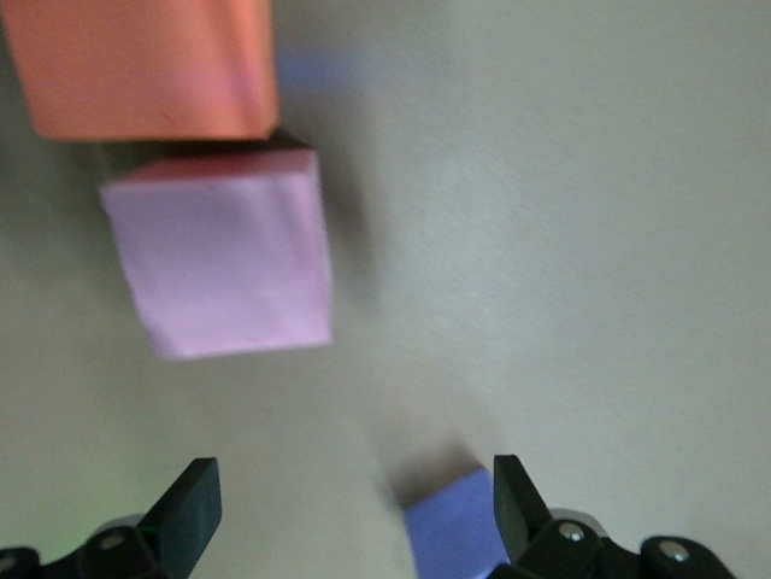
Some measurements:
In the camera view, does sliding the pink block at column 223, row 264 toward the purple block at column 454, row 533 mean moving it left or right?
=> right
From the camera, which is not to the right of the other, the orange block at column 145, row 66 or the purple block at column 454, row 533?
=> the orange block
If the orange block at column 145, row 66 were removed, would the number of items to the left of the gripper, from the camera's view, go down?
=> yes
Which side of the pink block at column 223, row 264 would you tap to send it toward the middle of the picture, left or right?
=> left
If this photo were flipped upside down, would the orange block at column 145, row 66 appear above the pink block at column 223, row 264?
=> no
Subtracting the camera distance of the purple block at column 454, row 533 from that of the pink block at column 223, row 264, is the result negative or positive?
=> negative
